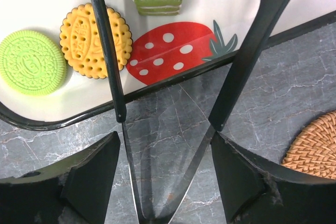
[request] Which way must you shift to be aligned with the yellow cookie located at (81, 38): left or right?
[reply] Left.
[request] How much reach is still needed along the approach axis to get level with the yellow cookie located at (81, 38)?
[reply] Around 1.8 inches.
